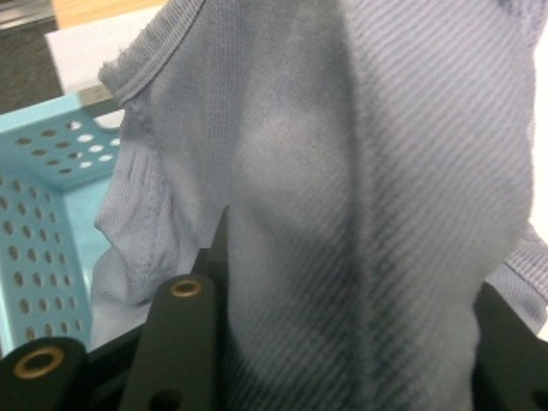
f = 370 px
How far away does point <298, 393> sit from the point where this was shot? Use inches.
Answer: I'd estimate 2.4 inches.
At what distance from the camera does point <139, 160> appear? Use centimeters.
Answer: Depth: 16.8 centimeters.
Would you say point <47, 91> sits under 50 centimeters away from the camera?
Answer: no
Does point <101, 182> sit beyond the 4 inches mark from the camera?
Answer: yes
